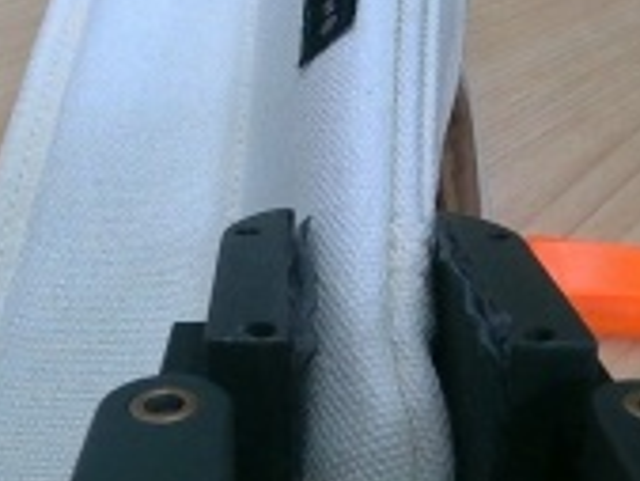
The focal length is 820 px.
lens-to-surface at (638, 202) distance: 246 mm
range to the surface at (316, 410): 98 mm
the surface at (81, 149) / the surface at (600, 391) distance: 156 mm
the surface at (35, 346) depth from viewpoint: 172 mm
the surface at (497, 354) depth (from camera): 82 mm
